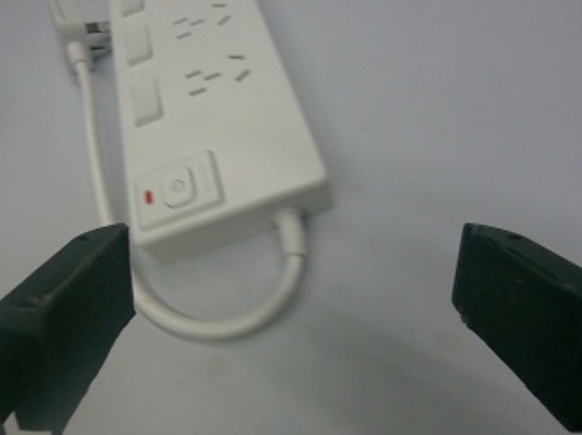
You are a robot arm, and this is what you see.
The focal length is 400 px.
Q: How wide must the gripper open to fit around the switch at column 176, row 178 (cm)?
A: Approximately 1.3 centimetres
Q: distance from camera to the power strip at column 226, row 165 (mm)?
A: Approximately 171 millimetres
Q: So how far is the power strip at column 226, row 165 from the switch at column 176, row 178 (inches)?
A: Approximately 0.9 inches
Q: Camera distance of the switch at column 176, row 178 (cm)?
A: Approximately 17.3 centimetres
